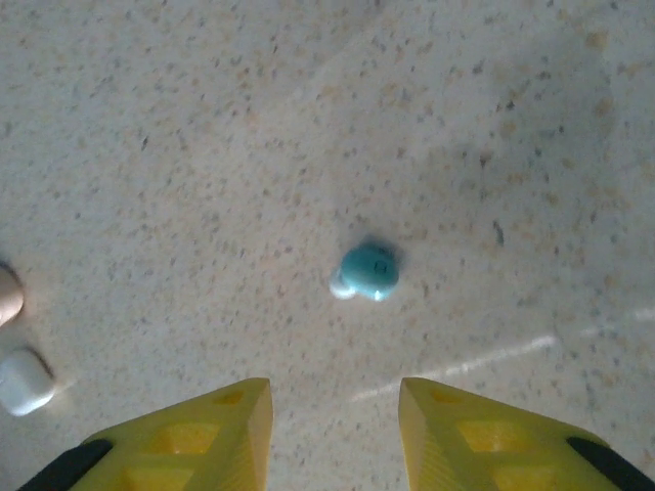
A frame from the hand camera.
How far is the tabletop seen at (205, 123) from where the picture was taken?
Roughly 161 mm
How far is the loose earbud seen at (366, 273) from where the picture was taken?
Roughly 138 mm
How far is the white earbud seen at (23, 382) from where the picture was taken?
Roughly 283 mm
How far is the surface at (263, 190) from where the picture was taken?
Roughly 160 mm
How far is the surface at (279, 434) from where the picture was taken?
Roughly 208 mm
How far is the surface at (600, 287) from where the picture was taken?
Roughly 120 mm
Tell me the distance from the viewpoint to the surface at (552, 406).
Roughly 139 mm
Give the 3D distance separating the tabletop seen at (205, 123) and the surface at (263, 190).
Roughly 36 mm
